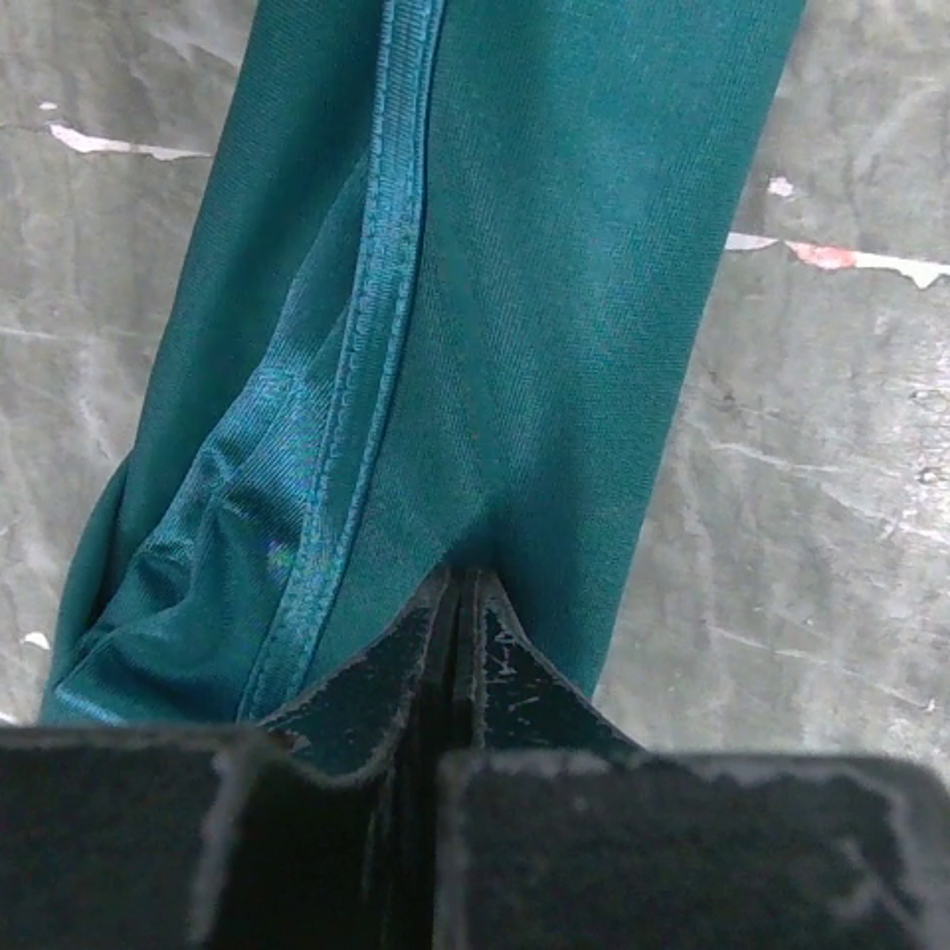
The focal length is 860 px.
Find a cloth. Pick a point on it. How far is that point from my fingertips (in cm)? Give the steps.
Where the fingertips would meet: pixel (465, 581), depth ≈ 14.9 cm
Cloth: pixel (487, 149), depth ≈ 13.1 cm
Ahead = object depth − fingertip depth = 13.1 − 14.9 = -1.8 cm
Right of the fingertips ≈ 0.4 cm
Down from the fingertips ≈ -6.8 cm
Straight-line distance = √(ahead² + right² + down²) = √((-1.8)² + 0.4² + (-6.8)²) = 7.0 cm
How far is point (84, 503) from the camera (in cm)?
16.8
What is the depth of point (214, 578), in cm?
15.1
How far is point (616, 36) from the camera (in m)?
0.12
